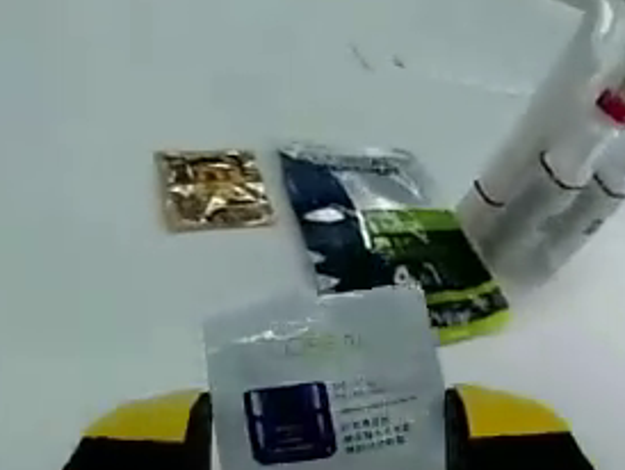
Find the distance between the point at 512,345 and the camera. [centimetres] 26.8
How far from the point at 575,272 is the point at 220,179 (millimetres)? 270
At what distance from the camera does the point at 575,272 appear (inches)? 13.1
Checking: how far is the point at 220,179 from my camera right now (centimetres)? 28.2
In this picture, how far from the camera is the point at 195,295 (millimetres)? 228
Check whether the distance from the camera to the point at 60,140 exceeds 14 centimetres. Yes
